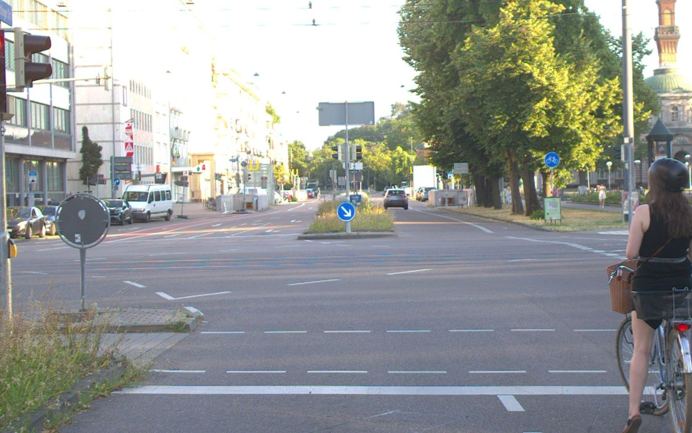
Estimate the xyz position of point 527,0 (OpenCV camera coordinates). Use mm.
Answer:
(8052, -9515, 66184)

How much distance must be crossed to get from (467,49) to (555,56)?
25.2 ft

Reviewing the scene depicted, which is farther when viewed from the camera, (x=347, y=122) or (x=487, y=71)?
(x=487, y=71)

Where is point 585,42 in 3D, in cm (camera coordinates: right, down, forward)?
(1218, -875, 7567)

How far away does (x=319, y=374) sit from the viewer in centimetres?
1281

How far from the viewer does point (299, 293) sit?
2272 centimetres

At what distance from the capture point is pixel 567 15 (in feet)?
231

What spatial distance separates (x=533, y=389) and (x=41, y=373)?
3850 mm

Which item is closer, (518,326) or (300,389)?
(300,389)

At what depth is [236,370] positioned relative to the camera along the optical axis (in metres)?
13.2

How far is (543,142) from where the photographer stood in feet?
221

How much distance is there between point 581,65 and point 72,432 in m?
59.2

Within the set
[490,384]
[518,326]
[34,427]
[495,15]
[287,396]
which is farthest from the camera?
[495,15]

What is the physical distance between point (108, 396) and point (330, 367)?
3212 millimetres

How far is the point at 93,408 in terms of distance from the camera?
10.1m

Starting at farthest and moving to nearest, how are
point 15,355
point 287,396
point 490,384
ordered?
1. point 490,384
2. point 287,396
3. point 15,355

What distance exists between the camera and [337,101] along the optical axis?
53024 mm

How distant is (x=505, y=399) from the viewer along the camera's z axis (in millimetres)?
11306

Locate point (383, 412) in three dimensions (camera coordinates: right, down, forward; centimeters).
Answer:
(26, 137, 1051)

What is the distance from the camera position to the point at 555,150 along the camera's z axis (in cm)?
6494

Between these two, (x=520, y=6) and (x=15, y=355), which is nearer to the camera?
(x=15, y=355)

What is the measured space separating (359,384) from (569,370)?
2.17 meters

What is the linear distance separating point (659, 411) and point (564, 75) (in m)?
56.2
